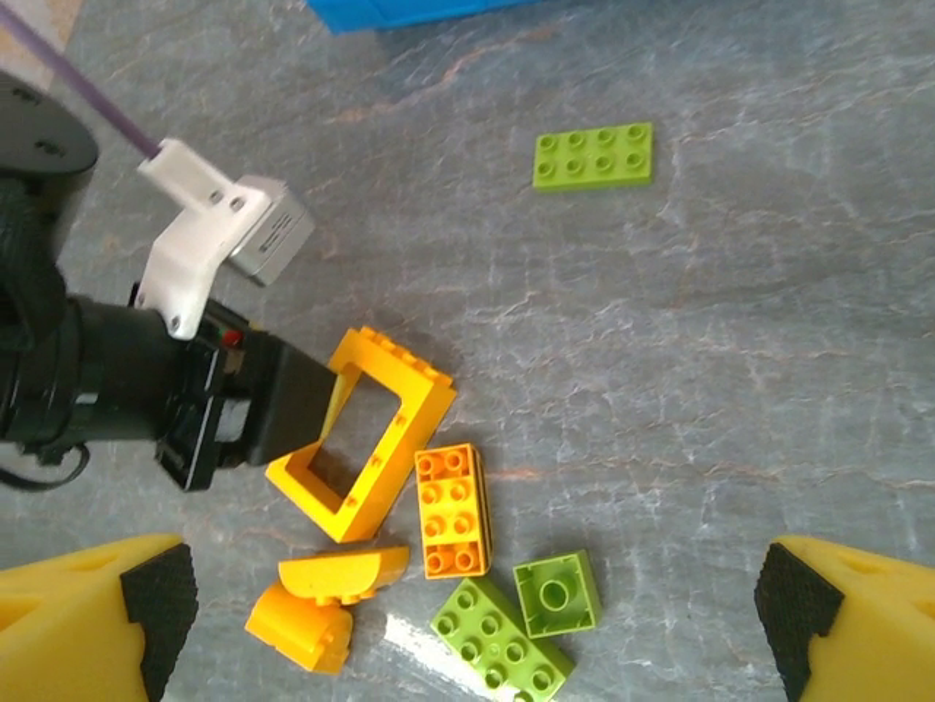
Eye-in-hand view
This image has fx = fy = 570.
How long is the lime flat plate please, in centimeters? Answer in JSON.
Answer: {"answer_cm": 6.4}
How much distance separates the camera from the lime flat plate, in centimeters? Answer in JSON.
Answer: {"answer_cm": 31.2}
